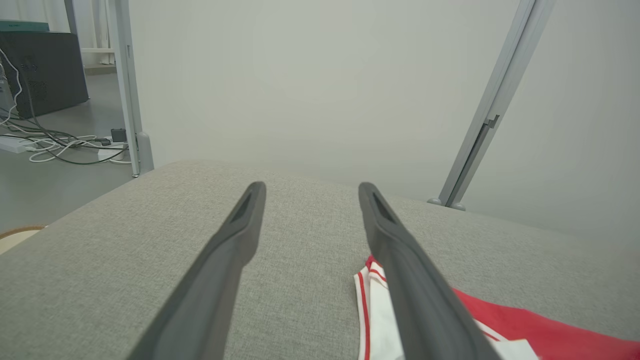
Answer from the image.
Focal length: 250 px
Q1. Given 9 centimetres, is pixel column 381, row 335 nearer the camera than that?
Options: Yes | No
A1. No

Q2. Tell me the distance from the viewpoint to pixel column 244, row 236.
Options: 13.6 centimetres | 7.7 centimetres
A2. 7.7 centimetres

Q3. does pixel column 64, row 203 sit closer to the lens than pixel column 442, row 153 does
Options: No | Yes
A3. No

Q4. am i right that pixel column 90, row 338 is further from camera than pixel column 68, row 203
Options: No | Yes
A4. No

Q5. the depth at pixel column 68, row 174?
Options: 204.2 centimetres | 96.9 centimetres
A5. 96.9 centimetres

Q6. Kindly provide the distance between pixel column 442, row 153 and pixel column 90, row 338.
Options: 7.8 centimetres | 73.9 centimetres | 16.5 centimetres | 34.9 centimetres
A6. 73.9 centimetres

